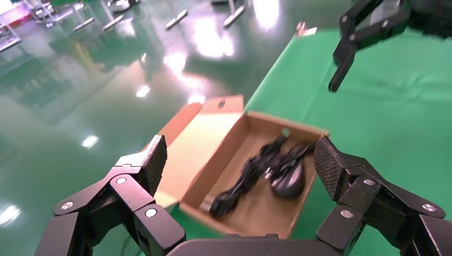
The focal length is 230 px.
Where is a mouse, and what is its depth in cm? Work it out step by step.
Position in the image: (288, 185)
Endpoints: (277, 195), (304, 173)
Apparent span = √((304 − 277)² + (195 − 173)²) = 35 px
Real span ≈ 6.2 cm
Distance from the camera = focal length × real span ÷ apparent span = 230 × 6.2 ÷ 35 = 40.7 cm
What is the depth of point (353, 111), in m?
0.541
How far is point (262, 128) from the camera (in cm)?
50.8
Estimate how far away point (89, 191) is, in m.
0.101
